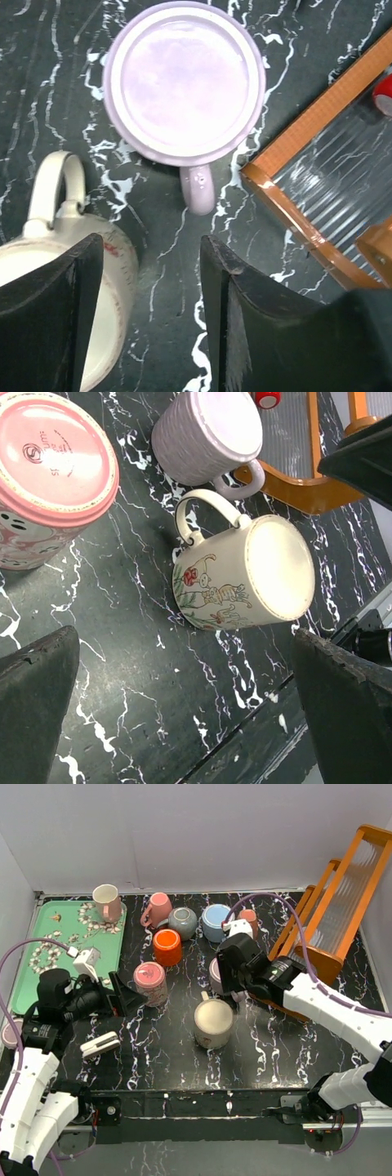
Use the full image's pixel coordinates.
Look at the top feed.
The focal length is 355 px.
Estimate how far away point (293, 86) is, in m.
0.303
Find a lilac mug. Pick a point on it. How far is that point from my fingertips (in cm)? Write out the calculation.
Where the fingertips would meet: at (149, 242), depth ≈ 14.9 cm
Lilac mug: at (184, 82), depth ≈ 21.9 cm
Ahead = object depth - fingertip depth = 21.9 - 14.9 = 7.0 cm
Right of the fingertips ≈ 1.8 cm
Down from the fingertips ≈ -9.0 cm
Distance = √(ahead² + right² + down²) = √(7.0² + 1.8² + (-9.0)²) = 11.5 cm
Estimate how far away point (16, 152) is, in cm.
30.4
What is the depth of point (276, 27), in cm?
29.8
